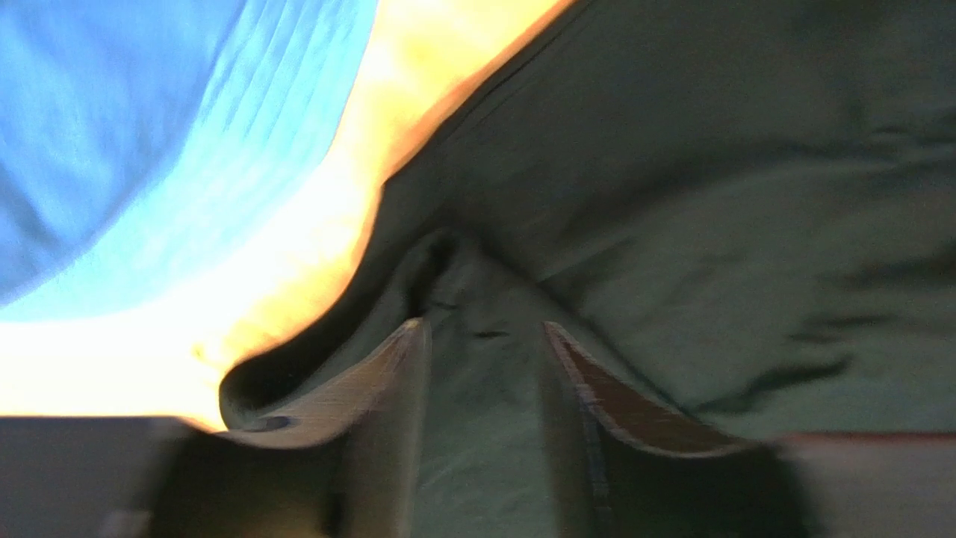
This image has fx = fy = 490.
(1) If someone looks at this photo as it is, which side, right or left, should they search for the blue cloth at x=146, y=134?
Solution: left
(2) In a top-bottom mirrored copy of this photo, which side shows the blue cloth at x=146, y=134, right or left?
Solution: left
